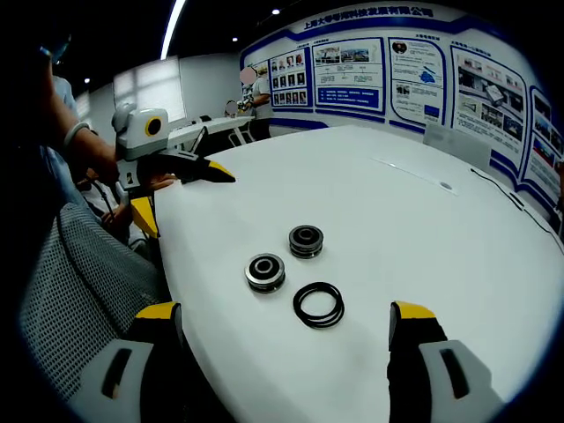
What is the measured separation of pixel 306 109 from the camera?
8.671 ft

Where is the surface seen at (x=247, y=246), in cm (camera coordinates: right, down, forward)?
(-4.9, 3.7, 23.6)

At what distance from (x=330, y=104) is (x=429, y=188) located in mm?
2470

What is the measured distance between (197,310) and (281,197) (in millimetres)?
232

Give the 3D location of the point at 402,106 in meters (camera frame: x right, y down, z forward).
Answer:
(1.294, -1.238, 1.497)

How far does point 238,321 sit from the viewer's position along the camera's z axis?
0.15 metres

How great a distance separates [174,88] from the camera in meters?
2.74

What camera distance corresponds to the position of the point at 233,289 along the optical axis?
183 mm

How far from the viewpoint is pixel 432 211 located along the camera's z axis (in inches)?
10.78

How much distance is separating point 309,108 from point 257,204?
286.3cm

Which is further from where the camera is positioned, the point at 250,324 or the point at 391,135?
the point at 391,135

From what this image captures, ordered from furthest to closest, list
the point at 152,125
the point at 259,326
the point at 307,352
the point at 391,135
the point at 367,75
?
the point at 367,75 → the point at 391,135 → the point at 152,125 → the point at 259,326 → the point at 307,352

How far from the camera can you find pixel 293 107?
2.79 meters

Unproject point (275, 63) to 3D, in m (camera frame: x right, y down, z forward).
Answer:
(-0.181, -2.795, 2.542)

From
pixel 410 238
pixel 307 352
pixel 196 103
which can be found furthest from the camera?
pixel 196 103

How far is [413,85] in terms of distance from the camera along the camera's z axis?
4.043 ft

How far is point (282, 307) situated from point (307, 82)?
308.3 centimetres

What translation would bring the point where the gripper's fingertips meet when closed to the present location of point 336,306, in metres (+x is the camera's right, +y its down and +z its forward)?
(0.043, 0.020, 0.030)

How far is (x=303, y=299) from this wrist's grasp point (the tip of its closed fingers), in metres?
0.05

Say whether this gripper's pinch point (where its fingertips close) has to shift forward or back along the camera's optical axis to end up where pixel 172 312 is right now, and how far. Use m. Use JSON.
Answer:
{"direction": "back", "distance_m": 0.044}

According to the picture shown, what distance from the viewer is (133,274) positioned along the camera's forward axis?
157 millimetres

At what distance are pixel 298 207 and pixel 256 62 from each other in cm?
412.3

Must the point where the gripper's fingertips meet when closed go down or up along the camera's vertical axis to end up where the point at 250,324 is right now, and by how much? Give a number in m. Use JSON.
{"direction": "down", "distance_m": 0.036}

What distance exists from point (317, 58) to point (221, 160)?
2601 mm

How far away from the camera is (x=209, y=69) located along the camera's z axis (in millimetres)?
2941

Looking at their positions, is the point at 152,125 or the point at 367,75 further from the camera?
the point at 367,75

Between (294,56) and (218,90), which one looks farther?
(218,90)
